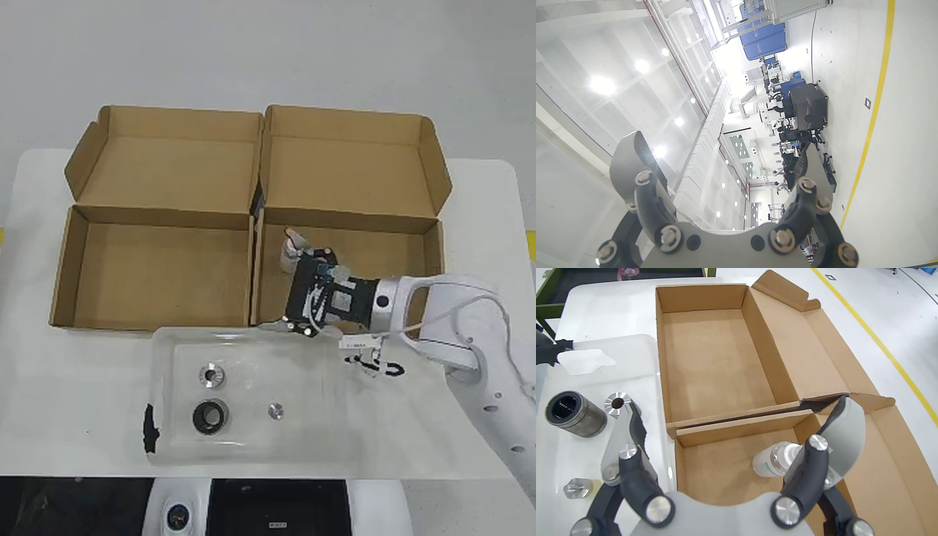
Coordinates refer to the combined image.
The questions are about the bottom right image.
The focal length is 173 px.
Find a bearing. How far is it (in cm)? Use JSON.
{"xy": [575, 414], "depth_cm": 22.5}
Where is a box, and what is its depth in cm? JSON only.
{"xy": [715, 468], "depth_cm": 28.1}
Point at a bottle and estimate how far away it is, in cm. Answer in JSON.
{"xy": [774, 461], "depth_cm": 20.4}
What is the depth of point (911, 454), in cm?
32.5
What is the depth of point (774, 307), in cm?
42.1
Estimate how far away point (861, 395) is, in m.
0.277
